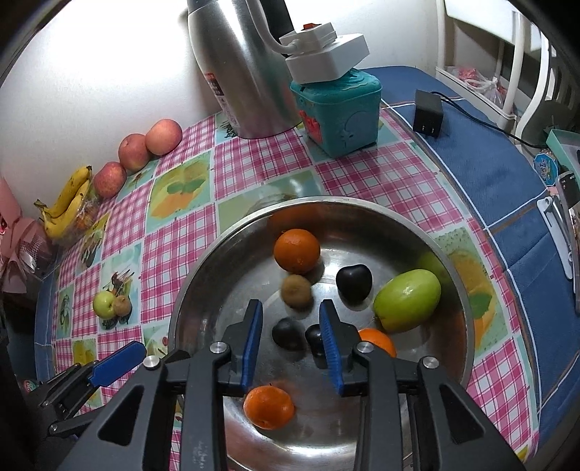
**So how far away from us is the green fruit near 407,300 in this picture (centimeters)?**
12.6

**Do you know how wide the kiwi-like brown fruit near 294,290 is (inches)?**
0.9

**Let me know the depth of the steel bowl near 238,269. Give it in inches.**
7.8

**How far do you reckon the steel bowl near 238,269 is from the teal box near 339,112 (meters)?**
0.176

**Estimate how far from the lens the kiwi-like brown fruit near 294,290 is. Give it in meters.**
0.167

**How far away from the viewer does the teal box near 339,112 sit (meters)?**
0.178

